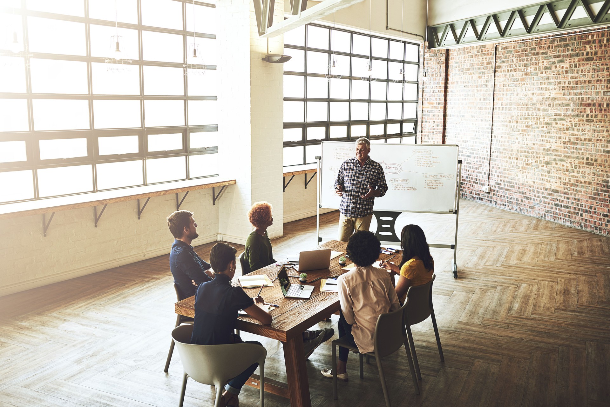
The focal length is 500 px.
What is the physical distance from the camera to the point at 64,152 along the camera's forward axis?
5.57 m

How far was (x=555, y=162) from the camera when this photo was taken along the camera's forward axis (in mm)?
8945

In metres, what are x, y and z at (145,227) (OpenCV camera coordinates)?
(-2.02, 0.30, 6.34)

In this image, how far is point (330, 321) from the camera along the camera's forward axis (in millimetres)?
4602

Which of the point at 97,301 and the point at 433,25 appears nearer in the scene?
the point at 97,301

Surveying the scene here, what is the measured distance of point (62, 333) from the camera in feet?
14.1

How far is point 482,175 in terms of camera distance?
34.5 ft

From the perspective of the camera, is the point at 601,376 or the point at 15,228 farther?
the point at 15,228

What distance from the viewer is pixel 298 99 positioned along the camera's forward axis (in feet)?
27.9

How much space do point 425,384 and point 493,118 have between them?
308 inches

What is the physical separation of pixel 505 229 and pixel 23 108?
7.12 m

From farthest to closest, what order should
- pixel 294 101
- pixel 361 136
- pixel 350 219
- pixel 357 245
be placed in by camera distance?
pixel 361 136 → pixel 294 101 → pixel 350 219 → pixel 357 245

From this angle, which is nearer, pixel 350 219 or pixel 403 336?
pixel 403 336

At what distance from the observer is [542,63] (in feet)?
29.7

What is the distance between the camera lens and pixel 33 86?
5.21 meters

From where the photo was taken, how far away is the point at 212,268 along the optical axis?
2.92m

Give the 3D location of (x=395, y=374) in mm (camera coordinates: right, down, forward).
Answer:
(661, 1256, 3695)

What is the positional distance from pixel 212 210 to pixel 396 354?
13.3ft

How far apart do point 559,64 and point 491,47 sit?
160 centimetres

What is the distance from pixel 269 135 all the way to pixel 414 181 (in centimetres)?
230

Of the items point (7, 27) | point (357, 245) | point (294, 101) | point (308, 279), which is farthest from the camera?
point (294, 101)

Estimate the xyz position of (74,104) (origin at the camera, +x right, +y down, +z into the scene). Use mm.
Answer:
(-2561, -1096, 5594)

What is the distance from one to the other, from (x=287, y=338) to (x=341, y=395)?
0.85 m
